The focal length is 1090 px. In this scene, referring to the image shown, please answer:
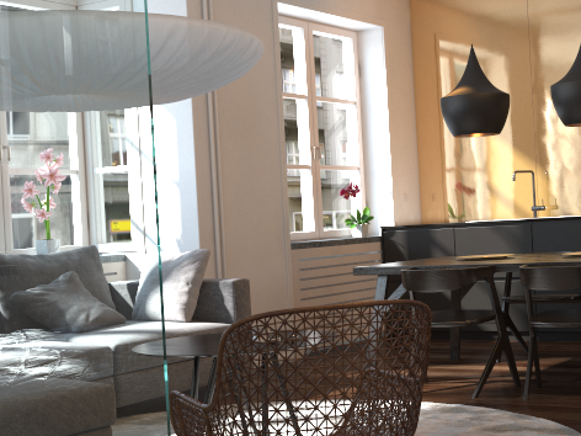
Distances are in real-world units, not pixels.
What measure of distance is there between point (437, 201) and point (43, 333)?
6.74 m

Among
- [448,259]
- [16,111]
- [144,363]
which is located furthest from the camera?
[448,259]

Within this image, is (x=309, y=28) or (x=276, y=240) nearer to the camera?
(x=276, y=240)

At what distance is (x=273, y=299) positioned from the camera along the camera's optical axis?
740cm

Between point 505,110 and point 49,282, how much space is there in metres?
4.23

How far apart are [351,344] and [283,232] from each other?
14.7ft

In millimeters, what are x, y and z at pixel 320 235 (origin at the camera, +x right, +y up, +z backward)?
(233, -136, -8301)

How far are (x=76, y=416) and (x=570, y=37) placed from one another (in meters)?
6.65

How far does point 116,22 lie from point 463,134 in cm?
439

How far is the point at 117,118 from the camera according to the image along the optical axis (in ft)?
7.79

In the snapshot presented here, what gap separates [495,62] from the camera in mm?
8678

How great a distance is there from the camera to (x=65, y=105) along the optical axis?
97.1 inches

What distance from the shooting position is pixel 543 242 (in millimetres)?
7732

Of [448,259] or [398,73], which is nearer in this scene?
[448,259]

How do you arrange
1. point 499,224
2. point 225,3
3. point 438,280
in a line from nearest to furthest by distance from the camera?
point 438,280 → point 225,3 → point 499,224

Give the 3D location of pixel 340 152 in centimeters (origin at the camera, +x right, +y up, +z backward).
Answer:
(258, 339, -5603)

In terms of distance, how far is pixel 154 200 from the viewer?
2.32 meters

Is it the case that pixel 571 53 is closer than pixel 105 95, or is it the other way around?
pixel 105 95

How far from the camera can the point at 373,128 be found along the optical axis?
8811 mm

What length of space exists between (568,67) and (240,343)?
5.98m

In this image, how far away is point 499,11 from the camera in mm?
8647

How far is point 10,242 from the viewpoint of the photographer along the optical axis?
2.59m

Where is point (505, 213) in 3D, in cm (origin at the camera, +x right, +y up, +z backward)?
(173, 3, -866)
